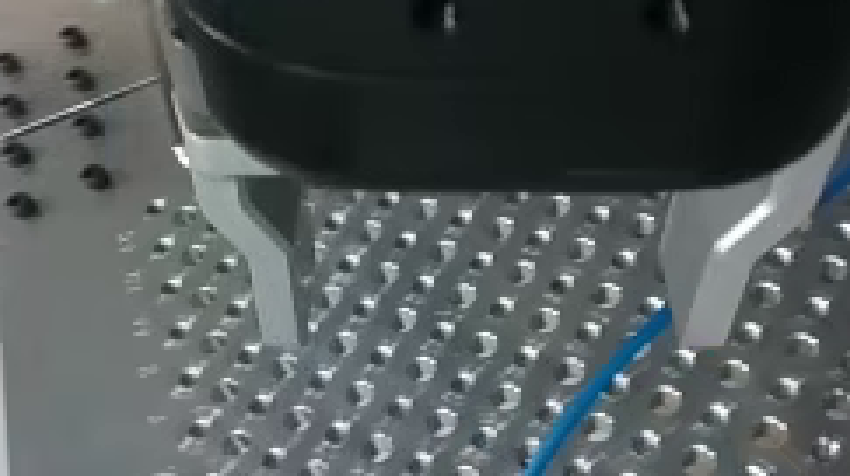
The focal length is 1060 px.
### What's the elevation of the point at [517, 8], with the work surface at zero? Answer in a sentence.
Its height is 216 millimeters.

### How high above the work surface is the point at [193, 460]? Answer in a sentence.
Its height is 0 millimeters.

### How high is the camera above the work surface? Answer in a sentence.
The camera is at 266 millimeters.

